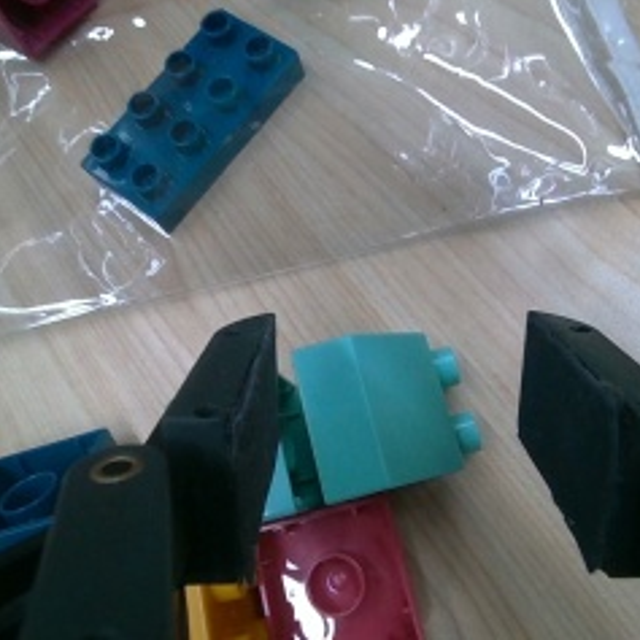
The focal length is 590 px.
Q1. Compared with the teal brick seen at (376,409), does the dark blue flat brick seen at (193,114) have more room between it and the photo's top edge?
A1. No.

Q2. If the dark blue flat brick seen at (193,114) gets towed away from the middle of the image, which side goes first, right or left?
A2. Left.

Q3. Should someone behind the camera, looking the same way, grab the dark blue flat brick seen at (193,114) with their right or left hand to avoid reaching across their body?
A3. Left.

